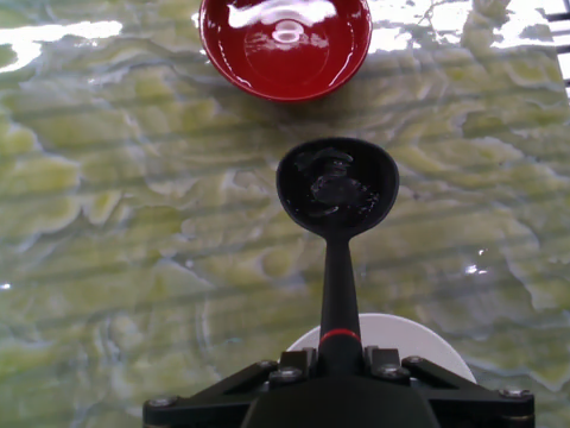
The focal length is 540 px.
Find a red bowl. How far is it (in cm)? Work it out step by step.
Location: (284, 45)
Edges: (206, 51), (367, 51)
Apparent size = 367 - 206 = 161 px
Physical size: about 15.0 cm
Depth = focal length * physical size / apparent size = 540 * 15.0 / 161 = 50.3 cm
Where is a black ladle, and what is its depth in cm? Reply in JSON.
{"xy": [337, 178], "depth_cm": 29.5}
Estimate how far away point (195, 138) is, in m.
0.528
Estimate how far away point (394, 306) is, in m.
0.515
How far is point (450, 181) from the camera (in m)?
0.549
